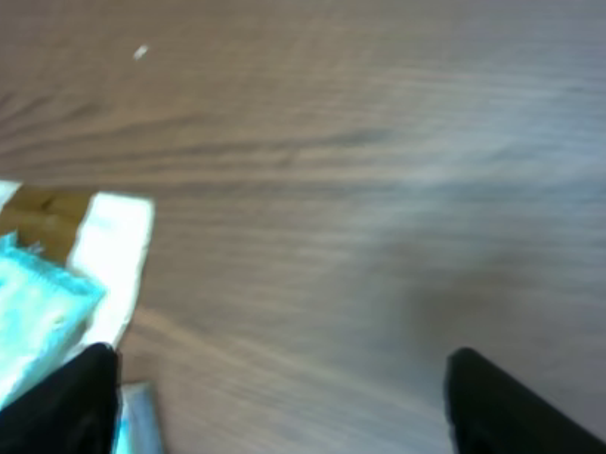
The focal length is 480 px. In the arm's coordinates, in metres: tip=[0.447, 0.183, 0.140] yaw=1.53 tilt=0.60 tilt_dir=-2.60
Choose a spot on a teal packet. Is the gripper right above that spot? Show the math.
Teal packet: pixel (6, 339)
Spot straight below the gripper: (403, 285)
Gap right in the image ≈ -0.211 m
Gap up in the image ≈ -0.036 m
Image right, in the arm's axes = (cos(yaw), sin(yaw)) = (cos(1.53), sin(1.53)) = (0.041, 0.999)
Image up, in the arm's axes = (-sin(yaw), cos(yaw)) = (-0.999, 0.041)
Move = gap right × image right + gap up × image up = -0.211 × (0.041, 0.999) + (-0.036) × (-0.999, 0.041) = (0.027, -0.212) m
New position = tip + move = (0.447, 0.183) + (0.027, -0.212) = (0.474, -0.029) m
Length of the move = √(0.027² + (-0.212)²) = 0.214 m
Lined up (within 0.02 m)? 0.214 ≥ 0.02, so no
